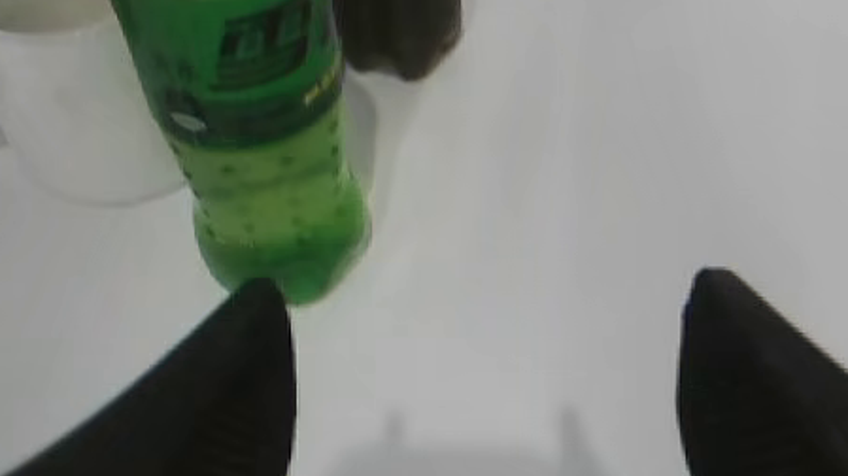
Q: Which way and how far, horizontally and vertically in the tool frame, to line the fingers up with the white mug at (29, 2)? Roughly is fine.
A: Left: 7 inches, down: 1 inch.
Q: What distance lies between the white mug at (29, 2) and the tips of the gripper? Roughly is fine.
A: Approximately 12 inches.
